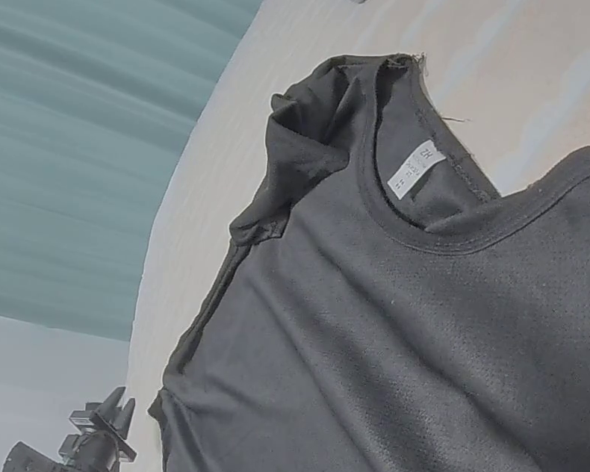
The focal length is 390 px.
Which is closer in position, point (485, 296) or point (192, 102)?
point (485, 296)

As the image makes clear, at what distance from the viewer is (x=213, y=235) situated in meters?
0.554

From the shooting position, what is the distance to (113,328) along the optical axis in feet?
8.411

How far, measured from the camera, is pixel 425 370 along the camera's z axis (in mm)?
142

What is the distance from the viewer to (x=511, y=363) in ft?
0.355

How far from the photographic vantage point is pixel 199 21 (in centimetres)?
145.2

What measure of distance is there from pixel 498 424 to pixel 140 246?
2240mm

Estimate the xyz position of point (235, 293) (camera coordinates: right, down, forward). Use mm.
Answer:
(-59, 55, 383)

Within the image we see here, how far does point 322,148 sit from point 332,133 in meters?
0.022

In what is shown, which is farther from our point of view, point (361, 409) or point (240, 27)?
point (240, 27)

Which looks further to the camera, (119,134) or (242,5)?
(119,134)

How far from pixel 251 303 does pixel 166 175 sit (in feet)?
5.523

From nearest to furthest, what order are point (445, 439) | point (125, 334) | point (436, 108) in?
point (445, 439) < point (436, 108) < point (125, 334)

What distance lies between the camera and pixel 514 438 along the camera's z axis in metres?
0.098

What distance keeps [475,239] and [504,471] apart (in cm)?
8.8

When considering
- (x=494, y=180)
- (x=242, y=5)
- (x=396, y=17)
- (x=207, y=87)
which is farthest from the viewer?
(x=207, y=87)

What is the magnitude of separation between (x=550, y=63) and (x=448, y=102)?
0.061 metres

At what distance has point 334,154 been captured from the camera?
0.872 ft

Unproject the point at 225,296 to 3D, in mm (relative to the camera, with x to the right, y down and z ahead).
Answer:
(-72, 60, 405)

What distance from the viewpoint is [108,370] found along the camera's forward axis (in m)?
2.477

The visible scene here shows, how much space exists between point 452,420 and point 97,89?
183.4 cm

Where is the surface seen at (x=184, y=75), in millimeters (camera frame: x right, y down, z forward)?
(-467, -651, 1587)

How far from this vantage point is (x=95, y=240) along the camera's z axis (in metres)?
2.078
